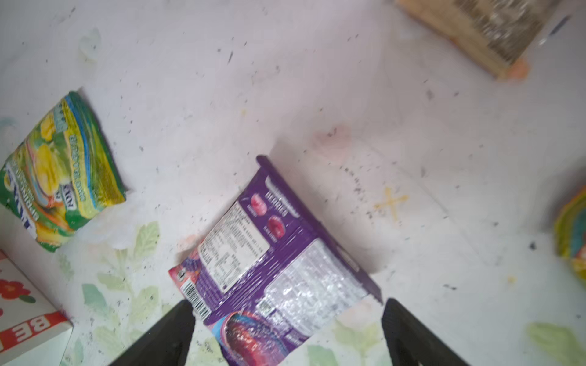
From this vantage point, how far off is the purple packet at pixel (269, 253)? Round it.
17 centimeters.
